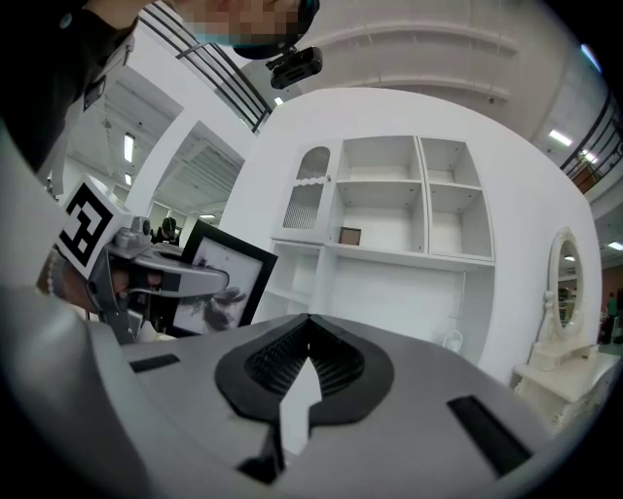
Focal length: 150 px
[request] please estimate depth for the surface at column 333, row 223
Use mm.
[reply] Around 680mm.
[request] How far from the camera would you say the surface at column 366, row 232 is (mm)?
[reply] Around 781mm.
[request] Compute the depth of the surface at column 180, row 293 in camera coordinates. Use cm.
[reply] Around 10.7cm.
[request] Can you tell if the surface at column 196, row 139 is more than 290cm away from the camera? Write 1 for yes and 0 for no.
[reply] 0
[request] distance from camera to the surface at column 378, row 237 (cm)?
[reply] Around 74.9cm.
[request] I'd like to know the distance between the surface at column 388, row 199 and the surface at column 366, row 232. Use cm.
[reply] Around 21.2cm.
